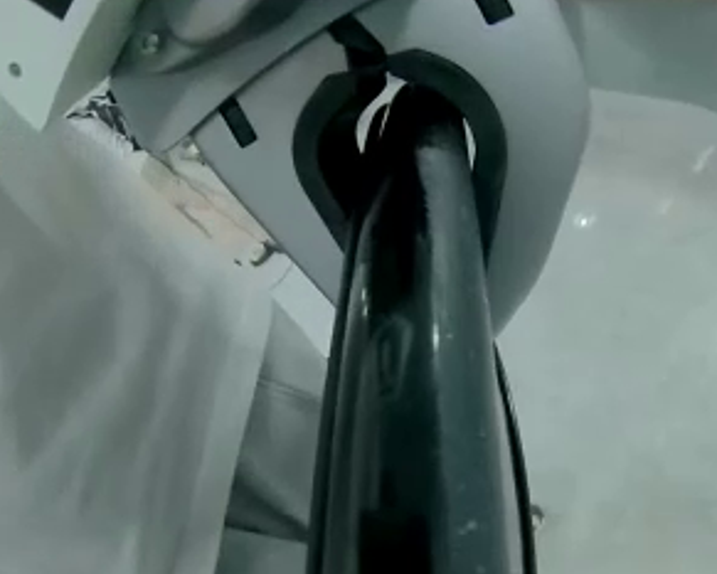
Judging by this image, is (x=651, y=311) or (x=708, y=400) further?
(x=651, y=311)

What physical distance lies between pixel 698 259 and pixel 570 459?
803 mm

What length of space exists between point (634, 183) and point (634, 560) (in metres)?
1.363

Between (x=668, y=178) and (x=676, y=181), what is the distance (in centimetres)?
3.2

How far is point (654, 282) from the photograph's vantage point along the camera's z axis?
0.964 metres

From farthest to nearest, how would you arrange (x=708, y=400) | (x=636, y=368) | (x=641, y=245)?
(x=641, y=245)
(x=636, y=368)
(x=708, y=400)

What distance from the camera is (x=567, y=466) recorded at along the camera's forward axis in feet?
2.573

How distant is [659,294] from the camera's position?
0.928m

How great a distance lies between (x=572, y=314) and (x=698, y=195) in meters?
0.727

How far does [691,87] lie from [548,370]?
4.157 feet

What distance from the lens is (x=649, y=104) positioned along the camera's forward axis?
3.725ft

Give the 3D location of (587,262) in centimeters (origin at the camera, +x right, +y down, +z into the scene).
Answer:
(76.7, -12.1, 114.5)

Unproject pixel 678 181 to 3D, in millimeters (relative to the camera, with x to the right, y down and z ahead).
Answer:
(1180, -498, 1143)

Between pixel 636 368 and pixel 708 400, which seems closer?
pixel 708 400

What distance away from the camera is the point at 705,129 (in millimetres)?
985

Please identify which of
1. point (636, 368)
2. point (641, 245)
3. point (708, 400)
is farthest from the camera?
point (641, 245)

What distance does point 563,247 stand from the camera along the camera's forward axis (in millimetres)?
1244

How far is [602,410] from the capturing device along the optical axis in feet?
2.703

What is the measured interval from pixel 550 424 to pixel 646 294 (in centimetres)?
53.2

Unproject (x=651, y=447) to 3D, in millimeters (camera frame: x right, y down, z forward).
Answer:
(733, 374, 689)

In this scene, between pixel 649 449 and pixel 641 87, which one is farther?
pixel 641 87

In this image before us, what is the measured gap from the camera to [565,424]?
860 millimetres

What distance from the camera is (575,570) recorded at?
0.611m
